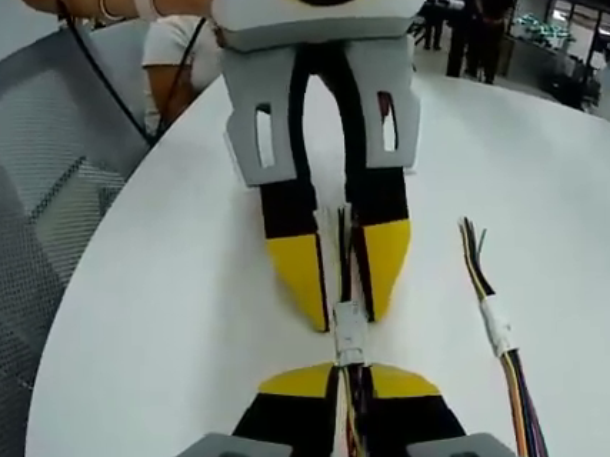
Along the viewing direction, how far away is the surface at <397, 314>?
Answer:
about 141 millimetres
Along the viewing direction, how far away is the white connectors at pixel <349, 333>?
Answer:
about 134 millimetres
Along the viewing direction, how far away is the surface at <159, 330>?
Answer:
about 139 millimetres
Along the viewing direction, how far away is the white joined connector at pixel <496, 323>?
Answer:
about 124 millimetres
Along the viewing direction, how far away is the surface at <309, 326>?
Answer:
about 140 millimetres
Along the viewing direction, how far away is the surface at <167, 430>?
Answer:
about 101 millimetres
